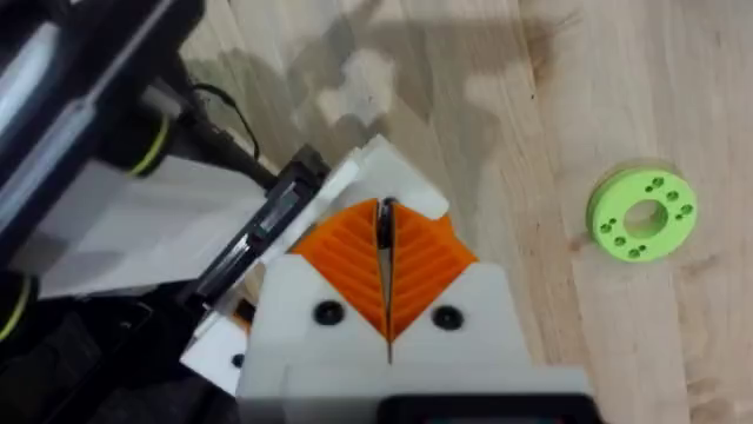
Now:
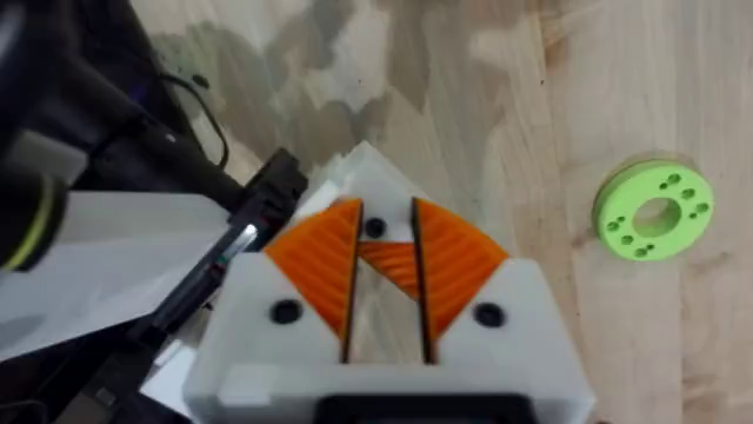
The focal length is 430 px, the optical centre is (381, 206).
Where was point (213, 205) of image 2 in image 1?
[252, 182]
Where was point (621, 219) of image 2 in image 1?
[613, 221]
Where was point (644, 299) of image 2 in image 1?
[641, 302]
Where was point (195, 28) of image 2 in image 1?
[226, 55]
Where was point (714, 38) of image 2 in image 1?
[683, 55]
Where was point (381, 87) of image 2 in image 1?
[389, 100]
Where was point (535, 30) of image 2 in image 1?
[524, 54]
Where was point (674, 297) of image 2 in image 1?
[670, 299]
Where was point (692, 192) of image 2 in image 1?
[676, 194]
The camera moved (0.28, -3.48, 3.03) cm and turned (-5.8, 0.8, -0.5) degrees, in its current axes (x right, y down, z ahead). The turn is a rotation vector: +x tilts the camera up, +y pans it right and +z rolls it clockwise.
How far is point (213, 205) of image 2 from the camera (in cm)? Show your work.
Match in image 1: (252, 182)
Lens distortion: small
With the camera's turn undone = (252, 182) rotated by (5.8, -0.8, 0.5) degrees = (244, 137)
Shift in y = 137 - 205 = -68 px
Pixels from centre = 137 - 206 = -69 px
Depth = (focal length * move down - pixels from centre * move ahead) / shift = (430 * (-3.48) - (-69) * 3.03) / (-68) = (-1496.4 - (-209.07)) / (-68) = -1287.33 / (-68) = 18.9 cm
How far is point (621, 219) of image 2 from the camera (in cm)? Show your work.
Match in image 1: (613, 221)
Lens distortion: small
With the camera's turn undone = (613, 221) rotated by (5.8, -0.8, 0.5) degrees = (606, 179)
Shift in y = 179 - 219 = -40 px
Pixels from centre = 179 - 206 = -27 px
Depth = (focal length * move down - pixels from centre * move ahead) / shift = (430 * (-3.48) - (-27) * 3.03) / (-40) = (-1496.4 - (-81.81)) / (-40) = -1414.59 / (-40) = 35.4 cm
